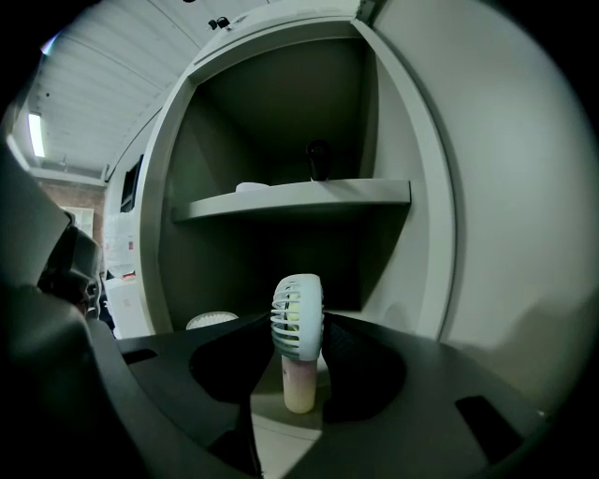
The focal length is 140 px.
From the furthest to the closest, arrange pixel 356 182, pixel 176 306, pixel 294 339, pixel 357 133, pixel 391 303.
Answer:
pixel 357 133 → pixel 176 306 → pixel 391 303 → pixel 356 182 → pixel 294 339

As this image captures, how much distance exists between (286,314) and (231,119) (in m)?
0.404

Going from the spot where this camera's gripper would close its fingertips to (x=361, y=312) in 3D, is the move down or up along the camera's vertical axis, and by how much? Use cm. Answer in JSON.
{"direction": "down", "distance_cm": 10.8}

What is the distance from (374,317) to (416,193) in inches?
7.45

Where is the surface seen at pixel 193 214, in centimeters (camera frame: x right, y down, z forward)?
(-13.4, -3.5, 15.2)

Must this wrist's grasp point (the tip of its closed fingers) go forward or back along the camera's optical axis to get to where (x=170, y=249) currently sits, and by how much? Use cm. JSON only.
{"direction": "forward", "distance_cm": 5.7}

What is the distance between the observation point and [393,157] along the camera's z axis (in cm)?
12.5

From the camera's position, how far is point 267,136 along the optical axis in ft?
1.079

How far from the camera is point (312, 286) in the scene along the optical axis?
95 mm

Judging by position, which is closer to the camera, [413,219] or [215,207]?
[413,219]

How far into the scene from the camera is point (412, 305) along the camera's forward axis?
9.3 cm

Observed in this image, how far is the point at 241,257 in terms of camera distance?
0.344 metres

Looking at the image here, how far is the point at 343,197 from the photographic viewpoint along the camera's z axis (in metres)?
0.111

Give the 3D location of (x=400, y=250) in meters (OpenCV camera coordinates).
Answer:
(0.101, 0.008, 0.125)

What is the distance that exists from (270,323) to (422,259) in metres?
0.123

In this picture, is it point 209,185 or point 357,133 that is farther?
point 357,133

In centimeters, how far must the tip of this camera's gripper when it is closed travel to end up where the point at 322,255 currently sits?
37.3

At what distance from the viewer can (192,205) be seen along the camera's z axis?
0.498 feet

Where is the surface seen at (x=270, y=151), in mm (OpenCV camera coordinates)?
(-96, -293, 402)

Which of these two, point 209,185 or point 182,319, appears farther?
point 209,185

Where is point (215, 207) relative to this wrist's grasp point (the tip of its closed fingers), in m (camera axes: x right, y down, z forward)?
(-0.087, -0.092, 0.035)

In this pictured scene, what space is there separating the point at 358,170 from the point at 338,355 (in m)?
0.379

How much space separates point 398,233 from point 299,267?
0.389 m

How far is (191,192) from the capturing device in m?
0.195

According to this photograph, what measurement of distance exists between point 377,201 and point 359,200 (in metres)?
0.015

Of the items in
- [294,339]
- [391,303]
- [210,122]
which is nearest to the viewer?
[294,339]

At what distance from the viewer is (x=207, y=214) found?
0.145 metres
